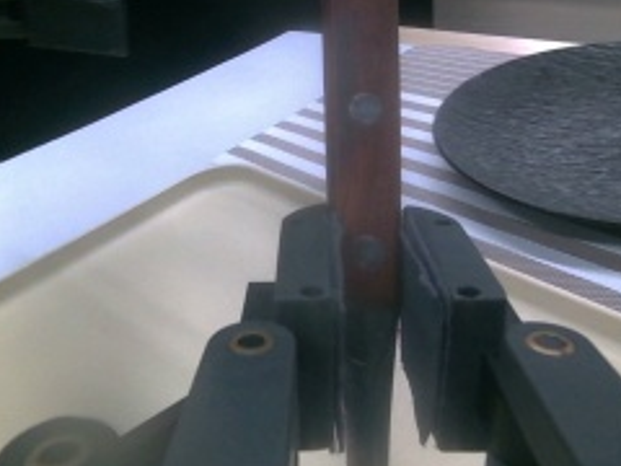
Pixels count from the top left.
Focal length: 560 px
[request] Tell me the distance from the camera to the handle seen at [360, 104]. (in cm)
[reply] 8.8cm.
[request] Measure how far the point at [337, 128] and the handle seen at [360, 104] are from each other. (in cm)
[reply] 0.5cm.
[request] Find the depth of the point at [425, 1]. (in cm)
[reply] 130.6cm.
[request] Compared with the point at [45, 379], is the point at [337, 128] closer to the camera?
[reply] Yes.
